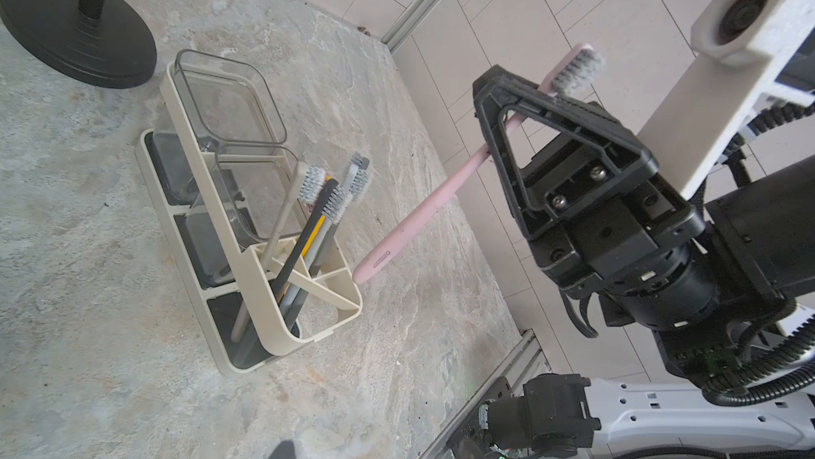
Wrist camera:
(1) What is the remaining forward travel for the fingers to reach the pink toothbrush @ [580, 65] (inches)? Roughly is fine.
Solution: 5
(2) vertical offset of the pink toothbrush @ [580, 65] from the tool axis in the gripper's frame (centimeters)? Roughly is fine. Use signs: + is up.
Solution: +9
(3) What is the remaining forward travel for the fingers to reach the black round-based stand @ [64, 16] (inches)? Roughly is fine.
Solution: 12
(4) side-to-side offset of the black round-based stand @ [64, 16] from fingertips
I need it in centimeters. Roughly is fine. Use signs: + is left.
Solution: +27
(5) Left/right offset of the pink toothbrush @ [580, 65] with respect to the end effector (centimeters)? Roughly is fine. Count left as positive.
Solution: -9
